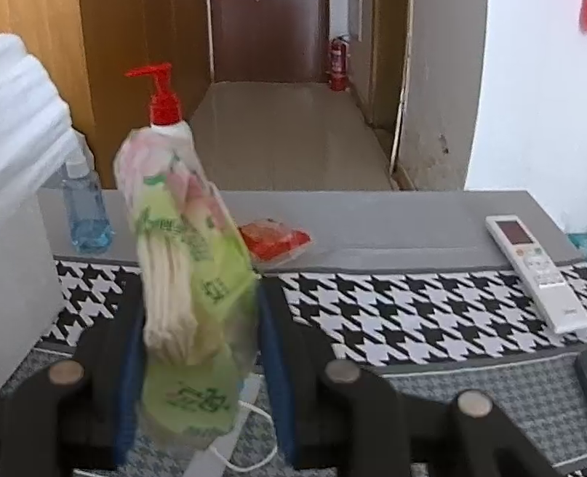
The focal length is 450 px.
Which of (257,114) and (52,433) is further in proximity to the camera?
(257,114)

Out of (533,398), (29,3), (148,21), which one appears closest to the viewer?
(533,398)

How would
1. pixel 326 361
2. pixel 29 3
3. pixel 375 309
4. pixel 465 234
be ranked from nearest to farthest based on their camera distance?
pixel 326 361 → pixel 375 309 → pixel 465 234 → pixel 29 3

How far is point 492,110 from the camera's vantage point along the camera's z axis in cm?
127.4

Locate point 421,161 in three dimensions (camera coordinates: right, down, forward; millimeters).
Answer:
(569, -319, 1883)

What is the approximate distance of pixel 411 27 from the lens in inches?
72.54

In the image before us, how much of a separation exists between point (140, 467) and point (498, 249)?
1.383 ft

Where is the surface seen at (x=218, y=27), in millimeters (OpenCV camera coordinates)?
(-598, -1801, 3473)

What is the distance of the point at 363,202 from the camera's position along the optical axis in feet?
1.826

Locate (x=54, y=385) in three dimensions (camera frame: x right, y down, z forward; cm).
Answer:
(-4.3, 2.9, 7.2)

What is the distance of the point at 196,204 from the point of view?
0.111m

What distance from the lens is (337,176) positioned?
90.40 inches

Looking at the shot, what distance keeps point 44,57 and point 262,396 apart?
1420 millimetres

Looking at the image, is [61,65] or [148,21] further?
[148,21]

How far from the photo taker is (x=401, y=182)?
216.2cm

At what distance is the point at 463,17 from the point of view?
1.279m

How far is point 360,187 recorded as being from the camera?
2206mm

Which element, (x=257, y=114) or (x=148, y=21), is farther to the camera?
(x=257, y=114)

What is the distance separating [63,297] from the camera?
0.386 meters

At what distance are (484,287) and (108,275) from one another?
379 millimetres

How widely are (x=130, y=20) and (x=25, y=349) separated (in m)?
1.726

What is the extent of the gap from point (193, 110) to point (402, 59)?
1518 millimetres

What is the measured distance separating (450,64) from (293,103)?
6.419 feet
